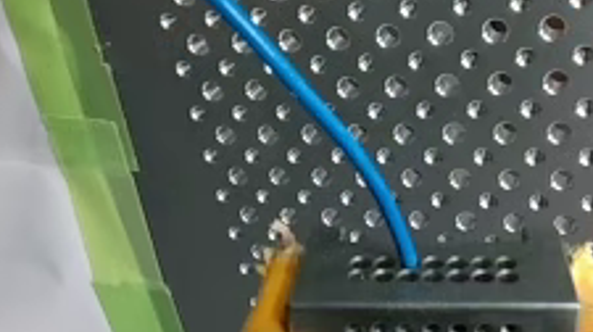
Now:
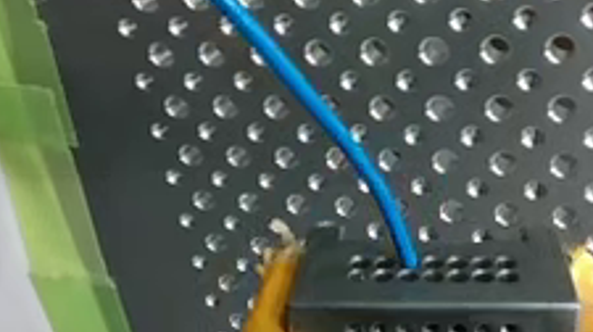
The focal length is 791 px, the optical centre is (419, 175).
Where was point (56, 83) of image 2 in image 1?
[120, 116]
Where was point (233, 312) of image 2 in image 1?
hidden
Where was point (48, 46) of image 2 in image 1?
[113, 85]
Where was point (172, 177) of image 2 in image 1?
[221, 196]
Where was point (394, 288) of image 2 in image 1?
on the gripper
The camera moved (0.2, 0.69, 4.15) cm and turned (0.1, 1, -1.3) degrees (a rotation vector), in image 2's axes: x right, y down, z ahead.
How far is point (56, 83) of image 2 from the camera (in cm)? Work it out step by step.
Match in image 1: (120, 116)
Lens distortion: small
With the camera's turn undone = (120, 116) rotated by (-0.1, -1, 1.3) degrees = (106, 110)
Shift in x = 106 - 56 = 50 px
Pixels from centre = 106 - 419 = -313 px
Depth = (focal length × move right - pixels from centre × move ahead) / shift = (791 × 0.2 - (-313) × 4.15) / 50 = (158.2 - (-1298.95)) / 50 = 1457.15 / 50 = 29.1 cm
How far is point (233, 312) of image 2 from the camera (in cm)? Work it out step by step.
Match in image 1: hidden, so can't triangulate
Depth ≈ 33.5 cm
